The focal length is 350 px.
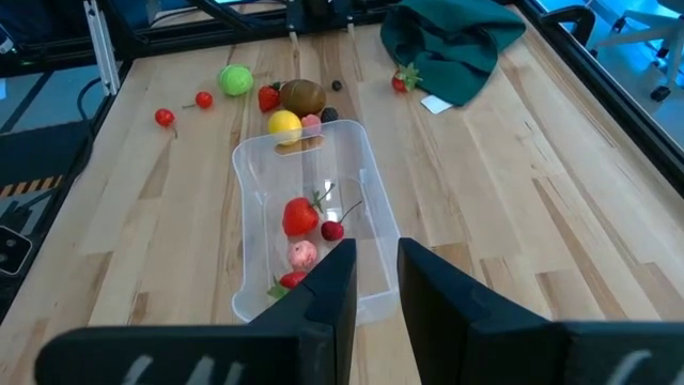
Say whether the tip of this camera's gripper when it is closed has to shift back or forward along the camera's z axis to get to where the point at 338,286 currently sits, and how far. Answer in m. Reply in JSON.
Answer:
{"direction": "back", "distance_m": 0.037}

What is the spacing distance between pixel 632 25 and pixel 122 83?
283.3 cm

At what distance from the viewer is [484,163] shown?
16.82 inches

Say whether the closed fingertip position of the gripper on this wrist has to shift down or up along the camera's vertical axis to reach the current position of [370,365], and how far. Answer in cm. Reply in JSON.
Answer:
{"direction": "down", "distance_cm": 13.2}

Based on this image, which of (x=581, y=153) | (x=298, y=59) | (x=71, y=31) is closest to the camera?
(x=581, y=153)

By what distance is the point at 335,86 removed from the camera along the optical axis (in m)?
0.538

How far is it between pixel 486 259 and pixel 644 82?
2317mm

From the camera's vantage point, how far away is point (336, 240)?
37.9 centimetres

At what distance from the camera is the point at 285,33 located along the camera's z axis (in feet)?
2.128

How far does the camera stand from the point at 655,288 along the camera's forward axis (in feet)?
1.052

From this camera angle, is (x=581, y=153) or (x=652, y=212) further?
(x=581, y=153)

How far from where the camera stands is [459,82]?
51.4 cm

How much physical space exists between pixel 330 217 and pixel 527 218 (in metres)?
0.216

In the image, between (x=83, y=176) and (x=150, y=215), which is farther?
(x=83, y=176)

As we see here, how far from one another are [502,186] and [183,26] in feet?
2.138

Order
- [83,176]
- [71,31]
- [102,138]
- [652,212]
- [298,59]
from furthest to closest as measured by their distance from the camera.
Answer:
[71,31] → [298,59] → [102,138] → [83,176] → [652,212]

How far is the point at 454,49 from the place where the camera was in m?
0.553

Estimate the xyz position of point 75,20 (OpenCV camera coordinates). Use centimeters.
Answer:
(-56.9, -36.2, 71.7)

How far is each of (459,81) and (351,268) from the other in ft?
1.636

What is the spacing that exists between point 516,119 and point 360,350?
1.183 ft

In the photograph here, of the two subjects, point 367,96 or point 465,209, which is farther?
point 367,96

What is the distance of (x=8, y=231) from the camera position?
0.370 meters

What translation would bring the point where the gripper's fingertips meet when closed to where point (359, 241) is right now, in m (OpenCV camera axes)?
(0.003, 0.032, 0.269)

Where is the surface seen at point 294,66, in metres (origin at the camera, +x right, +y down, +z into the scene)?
(-0.090, -0.217, 0.589)

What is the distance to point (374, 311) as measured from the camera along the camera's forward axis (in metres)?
0.329

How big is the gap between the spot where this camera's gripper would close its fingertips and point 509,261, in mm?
288

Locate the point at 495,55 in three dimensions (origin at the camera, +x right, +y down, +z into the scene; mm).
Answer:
(232, -218, 541)
